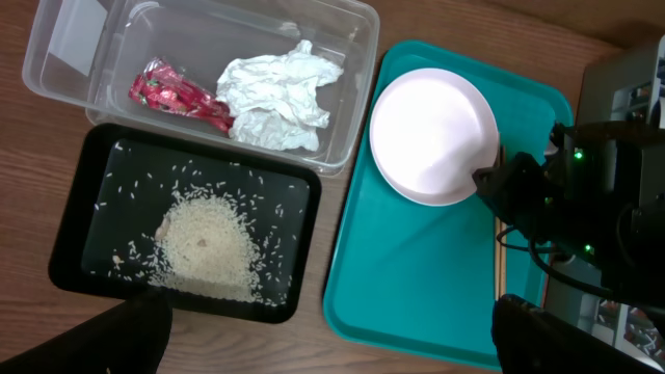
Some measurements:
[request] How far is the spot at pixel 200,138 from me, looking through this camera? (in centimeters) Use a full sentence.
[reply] From where the picture was taken, the spot at pixel 200,138 is about 39.7 centimeters away.
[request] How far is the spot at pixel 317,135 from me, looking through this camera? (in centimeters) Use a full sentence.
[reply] From where the picture was taken, the spot at pixel 317,135 is about 44.4 centimeters away.
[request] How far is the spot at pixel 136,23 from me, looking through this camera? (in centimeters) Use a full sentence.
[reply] From where the picture was taken, the spot at pixel 136,23 is about 41.9 centimeters away.
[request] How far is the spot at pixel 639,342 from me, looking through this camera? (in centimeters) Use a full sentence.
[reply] From where the picture was taken, the spot at pixel 639,342 is about 40.4 centimeters away.
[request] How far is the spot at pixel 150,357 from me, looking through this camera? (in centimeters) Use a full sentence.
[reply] From where the picture was taken, the spot at pixel 150,357 is about 8.5 centimeters away.
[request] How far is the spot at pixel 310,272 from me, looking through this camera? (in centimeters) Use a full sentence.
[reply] From where the picture was taken, the spot at pixel 310,272 is about 44.0 centimeters away.
